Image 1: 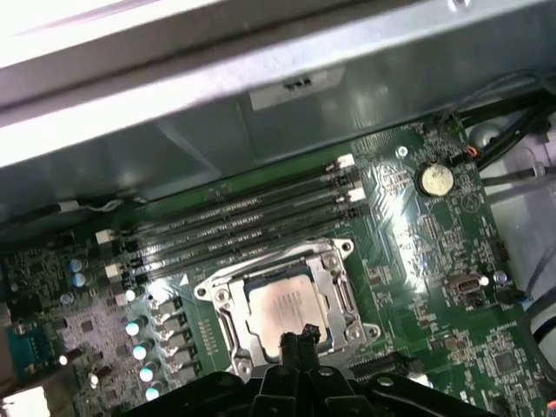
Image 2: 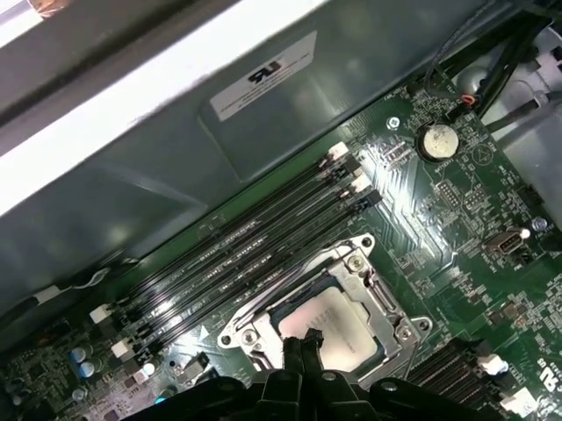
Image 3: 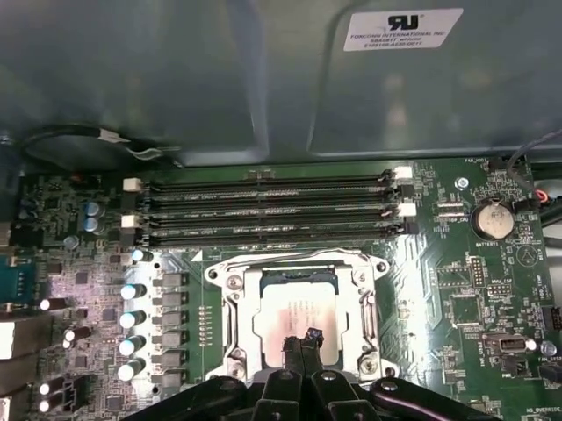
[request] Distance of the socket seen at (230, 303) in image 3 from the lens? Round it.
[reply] The socket seen at (230, 303) in image 3 sits about 19 cm away.
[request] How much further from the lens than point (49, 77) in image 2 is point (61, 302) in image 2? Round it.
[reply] by 13 cm
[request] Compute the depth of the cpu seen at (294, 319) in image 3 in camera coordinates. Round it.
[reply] It's roughly 19 cm from the lens.
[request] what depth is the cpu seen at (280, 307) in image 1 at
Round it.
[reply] It's roughly 21 cm from the lens.
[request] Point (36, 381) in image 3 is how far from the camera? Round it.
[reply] About 19 cm.
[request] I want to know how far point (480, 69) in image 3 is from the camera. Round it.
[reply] Close to 12 cm.
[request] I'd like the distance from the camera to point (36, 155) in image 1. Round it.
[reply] Depth: 7 cm.
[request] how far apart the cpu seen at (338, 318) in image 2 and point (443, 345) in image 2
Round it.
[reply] I'd say 6 cm.
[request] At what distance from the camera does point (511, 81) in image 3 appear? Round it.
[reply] I'd say 13 cm.
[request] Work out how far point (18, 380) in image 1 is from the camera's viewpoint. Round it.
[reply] Depth: 20 cm.
